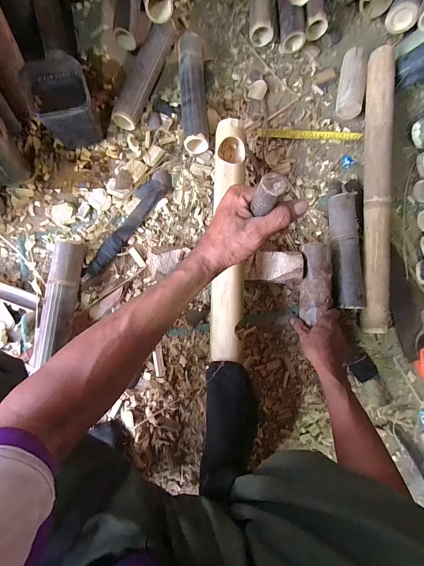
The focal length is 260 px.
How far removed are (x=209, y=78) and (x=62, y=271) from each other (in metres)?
0.571

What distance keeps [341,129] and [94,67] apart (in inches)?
24.48

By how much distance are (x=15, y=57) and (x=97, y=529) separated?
2.588 feet

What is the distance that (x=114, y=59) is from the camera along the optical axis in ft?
2.086

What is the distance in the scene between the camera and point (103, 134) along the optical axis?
24.06 inches

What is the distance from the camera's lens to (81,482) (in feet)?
1.128

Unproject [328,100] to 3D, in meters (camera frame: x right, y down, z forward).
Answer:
(0.295, -0.462, 0.664)

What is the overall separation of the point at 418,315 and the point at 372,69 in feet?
1.921

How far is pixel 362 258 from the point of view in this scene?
1.958 feet

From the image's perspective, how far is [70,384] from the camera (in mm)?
240

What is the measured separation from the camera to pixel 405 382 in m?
0.615

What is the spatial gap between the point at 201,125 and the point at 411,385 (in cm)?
76.3

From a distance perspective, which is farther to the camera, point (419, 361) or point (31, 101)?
point (419, 361)

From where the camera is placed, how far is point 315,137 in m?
0.662

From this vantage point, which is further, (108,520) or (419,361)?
(419,361)

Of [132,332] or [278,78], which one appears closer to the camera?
[132,332]

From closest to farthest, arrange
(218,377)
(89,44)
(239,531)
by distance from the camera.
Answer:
(239,531)
(218,377)
(89,44)

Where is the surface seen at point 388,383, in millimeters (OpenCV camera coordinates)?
(413, 234, 610)

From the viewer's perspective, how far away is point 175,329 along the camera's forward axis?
58.1 centimetres

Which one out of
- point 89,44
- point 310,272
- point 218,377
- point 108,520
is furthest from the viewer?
point 89,44

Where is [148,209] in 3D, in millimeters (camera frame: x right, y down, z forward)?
(-144, -166, 597)

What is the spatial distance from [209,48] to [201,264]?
662 millimetres

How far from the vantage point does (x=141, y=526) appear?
0.298m
